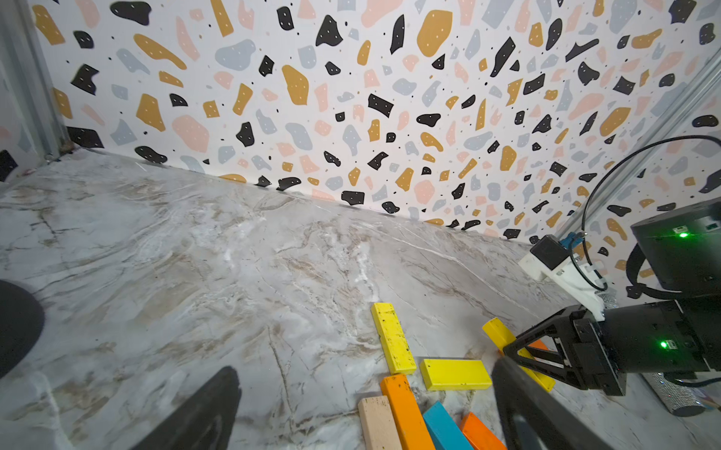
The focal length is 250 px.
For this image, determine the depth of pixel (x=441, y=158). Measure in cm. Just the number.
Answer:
57.5
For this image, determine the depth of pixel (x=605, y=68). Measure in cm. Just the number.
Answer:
51.9
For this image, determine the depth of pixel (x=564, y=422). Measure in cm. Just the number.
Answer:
6.6
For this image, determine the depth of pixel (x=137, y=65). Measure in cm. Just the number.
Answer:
39.4
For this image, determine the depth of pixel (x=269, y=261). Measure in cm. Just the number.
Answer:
36.6
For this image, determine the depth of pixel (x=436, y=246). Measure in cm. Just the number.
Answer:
55.2
